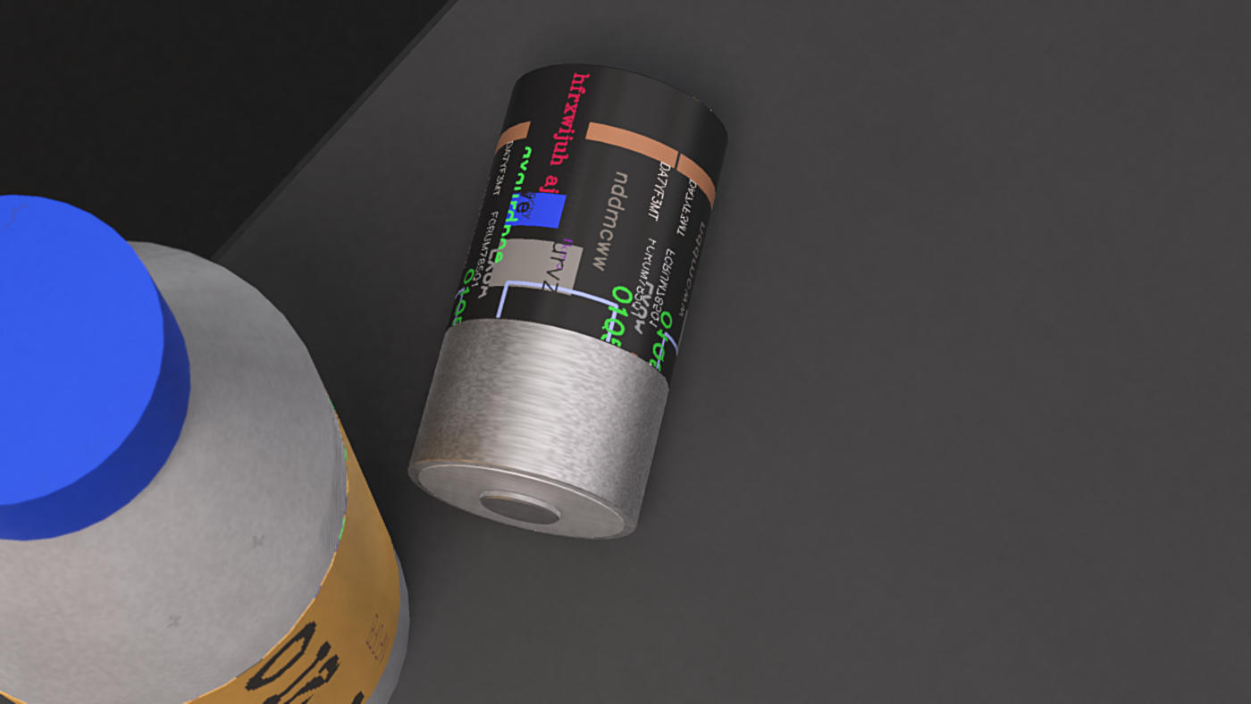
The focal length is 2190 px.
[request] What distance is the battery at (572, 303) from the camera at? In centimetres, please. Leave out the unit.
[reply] 30.0
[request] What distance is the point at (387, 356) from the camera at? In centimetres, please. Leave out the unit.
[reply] 33.2
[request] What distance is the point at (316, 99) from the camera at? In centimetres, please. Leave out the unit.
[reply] 87.8
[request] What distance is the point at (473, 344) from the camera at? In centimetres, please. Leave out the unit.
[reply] 30.2
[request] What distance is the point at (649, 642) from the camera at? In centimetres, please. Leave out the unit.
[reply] 31.8
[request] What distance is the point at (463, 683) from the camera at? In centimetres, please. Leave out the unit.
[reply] 31.6
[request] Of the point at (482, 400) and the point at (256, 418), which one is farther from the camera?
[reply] point at (482, 400)
